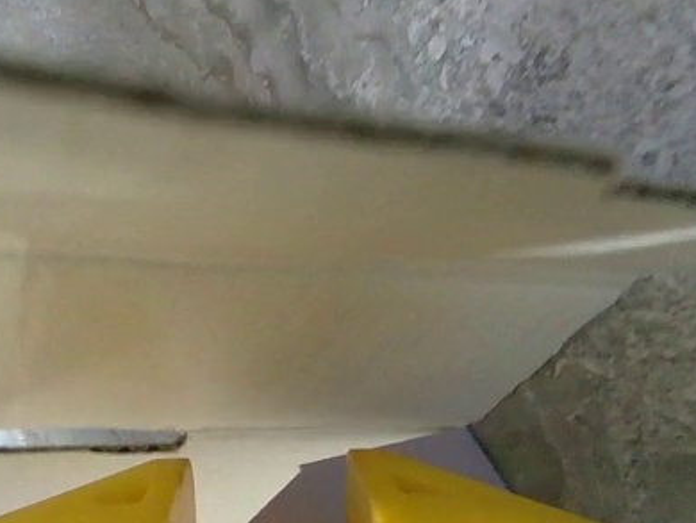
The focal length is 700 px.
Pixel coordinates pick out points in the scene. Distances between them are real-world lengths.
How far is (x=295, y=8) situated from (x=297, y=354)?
0.08m

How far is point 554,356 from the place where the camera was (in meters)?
0.11

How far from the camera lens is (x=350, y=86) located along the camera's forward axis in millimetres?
134

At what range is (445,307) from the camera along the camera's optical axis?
99mm

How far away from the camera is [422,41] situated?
4.73 inches

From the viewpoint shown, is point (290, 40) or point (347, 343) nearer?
point (347, 343)

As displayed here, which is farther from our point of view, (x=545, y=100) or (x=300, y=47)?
(x=300, y=47)

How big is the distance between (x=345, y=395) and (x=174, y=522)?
3.9cm

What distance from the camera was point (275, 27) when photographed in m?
0.15

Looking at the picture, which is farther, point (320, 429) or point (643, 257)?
point (320, 429)

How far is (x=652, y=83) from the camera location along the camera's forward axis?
0.09 meters

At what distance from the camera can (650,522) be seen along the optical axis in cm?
10.5

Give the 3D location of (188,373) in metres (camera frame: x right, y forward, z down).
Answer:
(-0.023, 0.099, 0.016)

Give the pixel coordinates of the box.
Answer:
[227,279]

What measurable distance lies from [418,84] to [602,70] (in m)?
0.03

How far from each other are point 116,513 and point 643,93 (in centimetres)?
8.3

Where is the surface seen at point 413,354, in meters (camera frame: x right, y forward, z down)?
(0.009, 0.106, 0.014)

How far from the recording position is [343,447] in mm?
122
